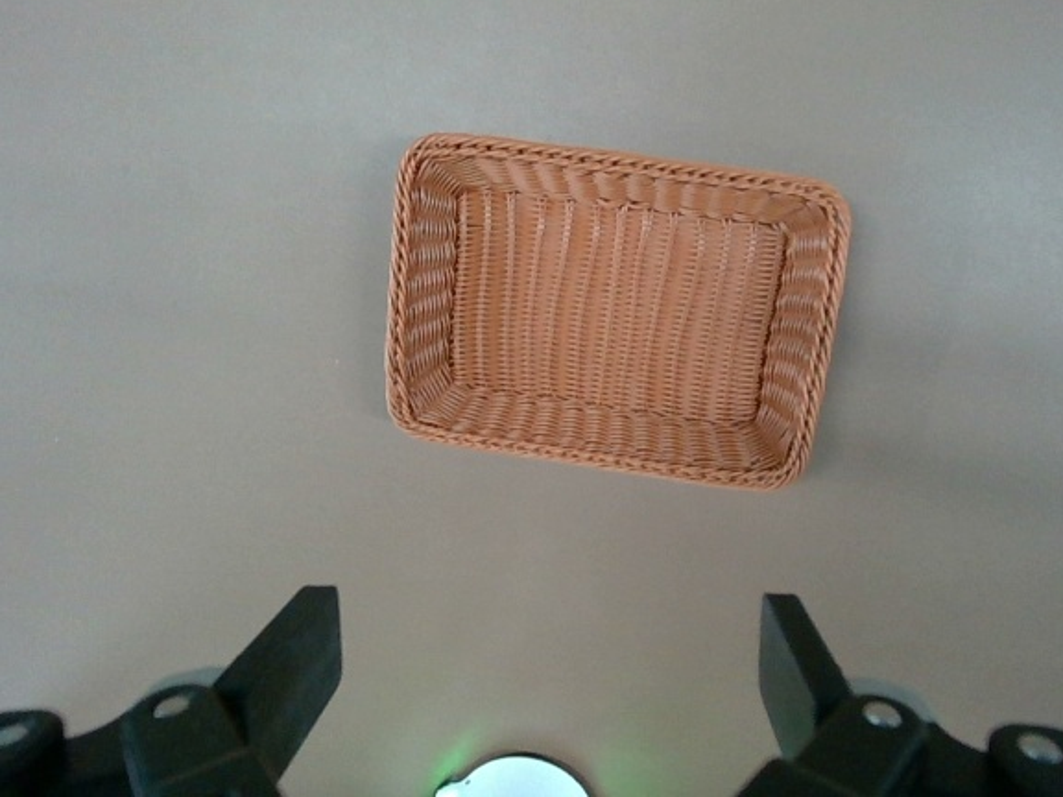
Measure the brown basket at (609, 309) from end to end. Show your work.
Physical size ≈ 34.5 cm
Edges: (391, 280), (832, 340)
Size in pixels = √((832 - 391)² + (340 - 280)²) = 445 px
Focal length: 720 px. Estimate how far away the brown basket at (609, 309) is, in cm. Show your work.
Depth = focal length × physical size / size in pixels = 720 × 34.5 / 445 = 55.8 cm
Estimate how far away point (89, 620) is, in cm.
72.5
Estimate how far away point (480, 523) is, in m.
0.666
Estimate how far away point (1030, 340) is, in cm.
58.9
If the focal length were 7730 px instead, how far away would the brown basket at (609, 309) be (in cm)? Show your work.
Depth = focal length × physical size / size in pixels = 7730 × 34.5 / 445 = 599.3 cm
